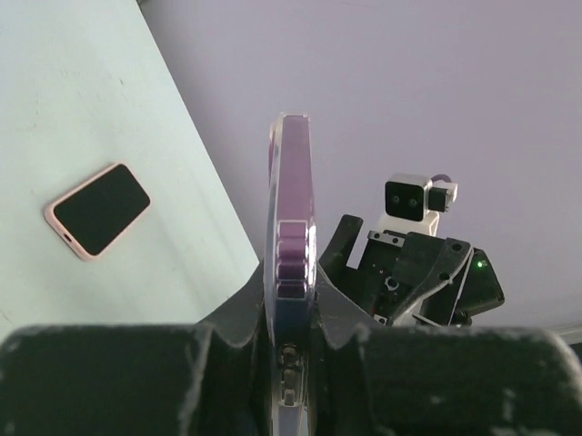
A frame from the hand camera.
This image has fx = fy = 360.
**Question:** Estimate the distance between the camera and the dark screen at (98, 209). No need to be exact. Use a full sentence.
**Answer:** In camera coordinates, the dark screen at (98, 209) has a depth of 43 cm.

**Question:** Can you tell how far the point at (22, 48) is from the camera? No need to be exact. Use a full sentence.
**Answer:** From the viewpoint of this photo, the point at (22, 48) is 42 cm away.

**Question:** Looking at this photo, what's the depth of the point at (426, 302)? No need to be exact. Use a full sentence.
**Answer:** From the look of it, the point at (426, 302) is 31 cm from the camera.

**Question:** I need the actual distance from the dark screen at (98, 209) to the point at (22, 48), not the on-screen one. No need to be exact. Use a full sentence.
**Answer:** The actual distance between the dark screen at (98, 209) and the point at (22, 48) is close to 21 cm.

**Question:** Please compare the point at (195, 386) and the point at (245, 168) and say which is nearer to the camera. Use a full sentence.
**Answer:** Of the point at (195, 386) and the point at (245, 168), the shallower in depth is the point at (195, 386).

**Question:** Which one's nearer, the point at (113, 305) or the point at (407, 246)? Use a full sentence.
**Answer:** Between the point at (113, 305) and the point at (407, 246), the one closer to the camera is the point at (407, 246).

